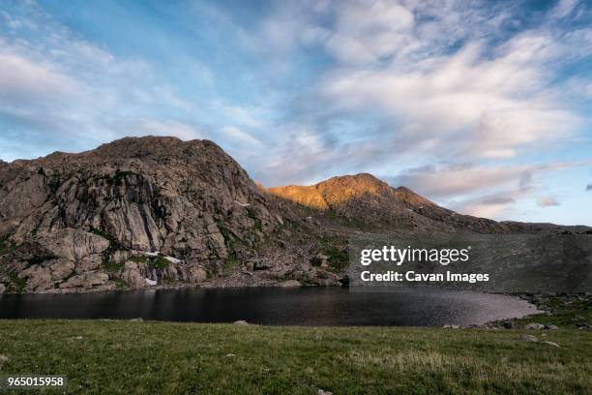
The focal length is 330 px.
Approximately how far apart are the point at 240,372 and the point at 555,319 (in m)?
65.4

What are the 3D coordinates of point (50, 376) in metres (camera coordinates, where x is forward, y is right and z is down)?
(17.02, -12.80, 9.32)

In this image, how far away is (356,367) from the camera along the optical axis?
59.8 feet

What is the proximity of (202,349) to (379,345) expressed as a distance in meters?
13.1

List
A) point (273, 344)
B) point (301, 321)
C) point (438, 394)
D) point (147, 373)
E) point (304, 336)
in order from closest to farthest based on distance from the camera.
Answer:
point (438, 394) < point (147, 373) < point (273, 344) < point (304, 336) < point (301, 321)

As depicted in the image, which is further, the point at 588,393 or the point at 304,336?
the point at 304,336

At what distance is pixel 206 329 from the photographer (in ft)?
109

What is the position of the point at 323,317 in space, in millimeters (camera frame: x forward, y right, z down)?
(77625, 6565, 28449)

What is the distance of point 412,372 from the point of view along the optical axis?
17.3 m

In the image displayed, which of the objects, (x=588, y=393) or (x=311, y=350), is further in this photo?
(x=311, y=350)

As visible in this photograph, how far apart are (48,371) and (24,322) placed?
83.0 ft

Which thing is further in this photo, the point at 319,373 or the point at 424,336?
the point at 424,336

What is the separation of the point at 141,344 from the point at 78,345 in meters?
4.32

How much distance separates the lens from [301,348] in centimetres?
2370

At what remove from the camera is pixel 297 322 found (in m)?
70.2

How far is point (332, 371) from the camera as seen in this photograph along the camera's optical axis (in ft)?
58.3

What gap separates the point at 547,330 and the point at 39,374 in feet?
169

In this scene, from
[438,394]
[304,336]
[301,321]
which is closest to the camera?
[438,394]

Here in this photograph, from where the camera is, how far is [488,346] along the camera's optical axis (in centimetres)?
2497

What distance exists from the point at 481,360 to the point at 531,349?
23.7 ft

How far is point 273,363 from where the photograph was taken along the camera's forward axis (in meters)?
19.2

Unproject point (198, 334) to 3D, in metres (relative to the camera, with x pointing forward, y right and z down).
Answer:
(29.44, -8.78, 12.36)

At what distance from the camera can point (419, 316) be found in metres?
76.8
